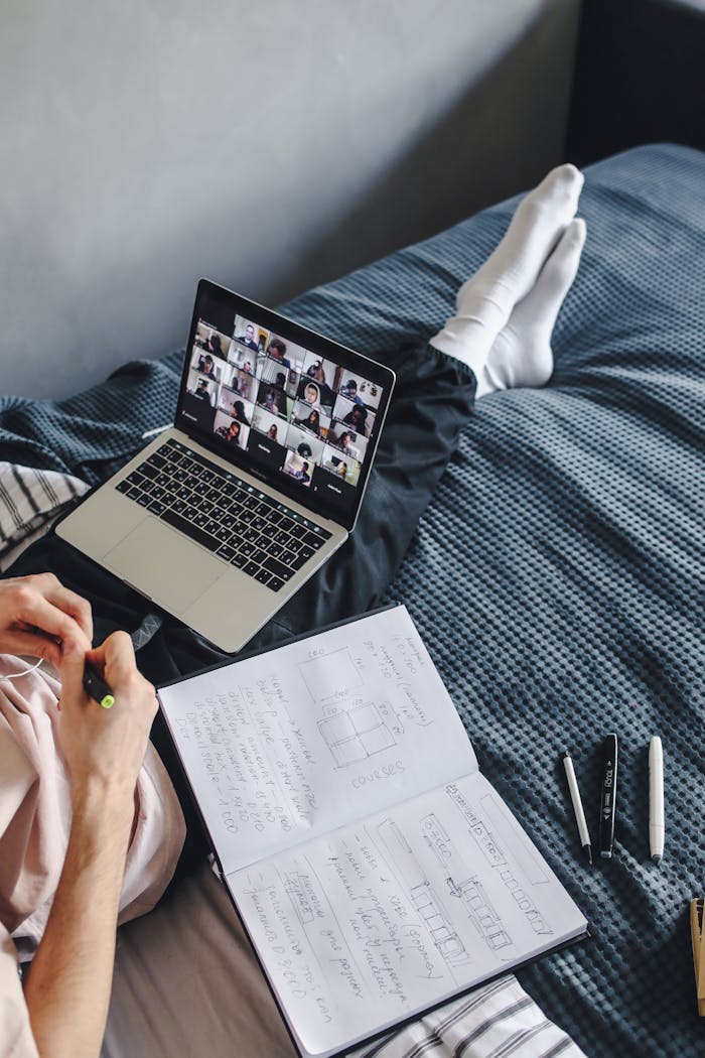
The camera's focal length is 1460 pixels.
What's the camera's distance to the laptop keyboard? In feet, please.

5.4 ft

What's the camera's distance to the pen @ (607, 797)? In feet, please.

4.8 ft

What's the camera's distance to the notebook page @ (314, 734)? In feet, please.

4.8 ft

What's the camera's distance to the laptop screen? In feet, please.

5.3 ft

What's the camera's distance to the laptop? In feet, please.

5.5 ft

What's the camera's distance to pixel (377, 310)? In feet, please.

6.5 ft

